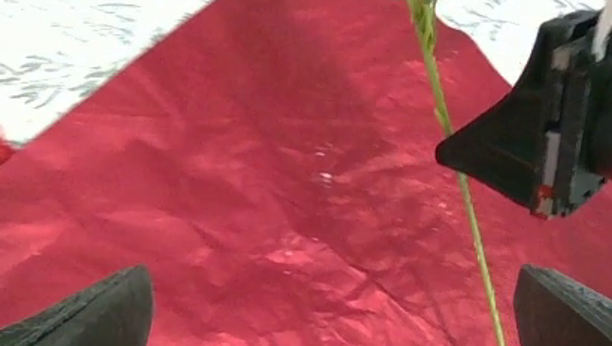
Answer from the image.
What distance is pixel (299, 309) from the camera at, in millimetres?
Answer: 413
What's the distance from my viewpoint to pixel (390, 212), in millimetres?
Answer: 478
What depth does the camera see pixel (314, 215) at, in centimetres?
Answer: 44.9
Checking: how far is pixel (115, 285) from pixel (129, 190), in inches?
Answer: 11.0
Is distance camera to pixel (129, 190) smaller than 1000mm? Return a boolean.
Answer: True
